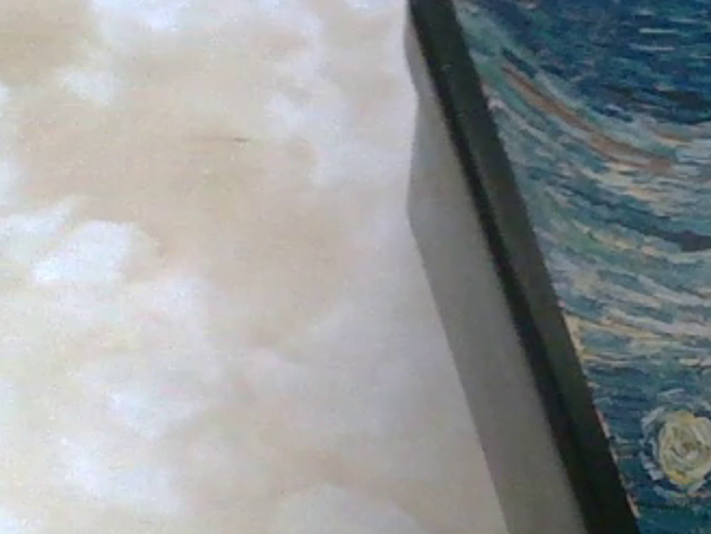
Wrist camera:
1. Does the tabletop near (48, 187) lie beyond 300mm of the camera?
no
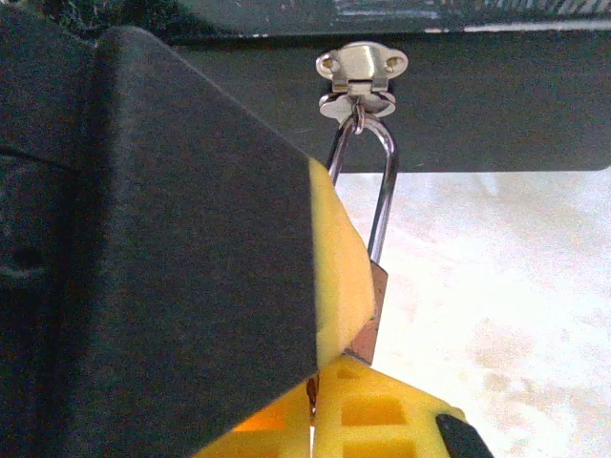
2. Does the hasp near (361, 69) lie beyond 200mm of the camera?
no
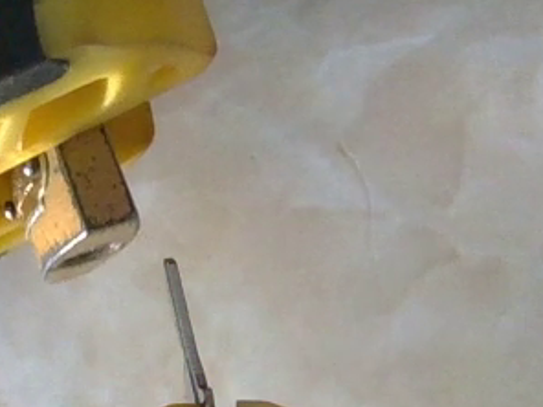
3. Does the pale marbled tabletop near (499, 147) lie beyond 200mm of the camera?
no
